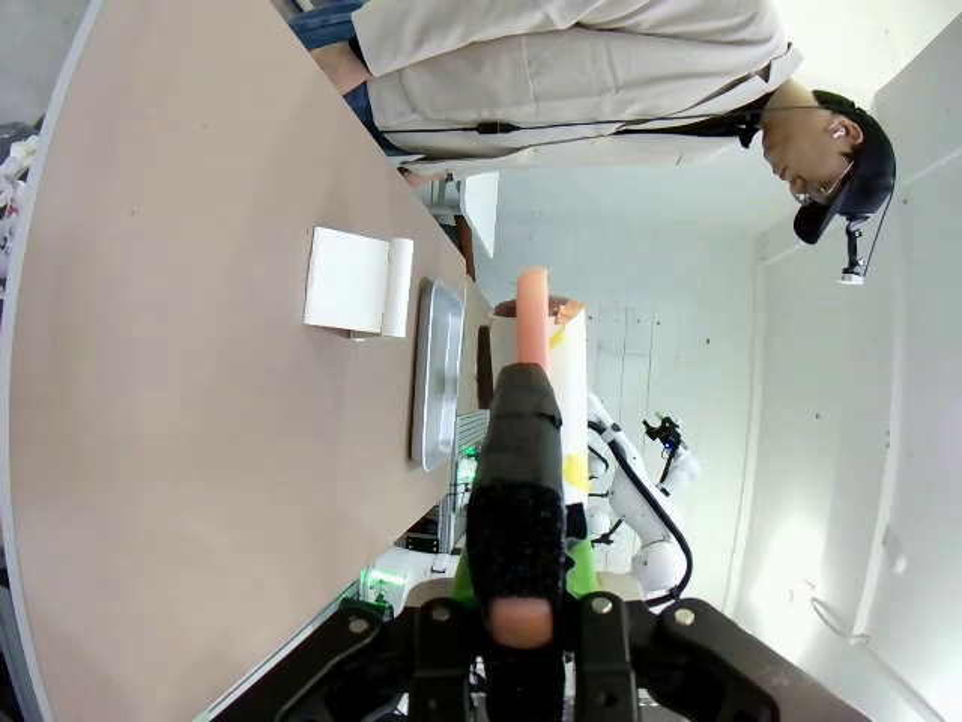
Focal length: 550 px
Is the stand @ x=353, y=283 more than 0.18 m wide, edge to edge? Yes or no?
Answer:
no
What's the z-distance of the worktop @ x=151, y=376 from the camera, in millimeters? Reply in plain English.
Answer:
Seen from the camera, the worktop @ x=151, y=376 lies at a depth of 312 mm.
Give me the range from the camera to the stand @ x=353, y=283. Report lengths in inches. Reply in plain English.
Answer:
Along the camera's viewing axis, the stand @ x=353, y=283 is 21.9 in out.
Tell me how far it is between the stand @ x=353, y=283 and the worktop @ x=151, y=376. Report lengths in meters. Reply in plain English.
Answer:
A straight line from the stand @ x=353, y=283 to the worktop @ x=151, y=376 would be 0.275 m long.
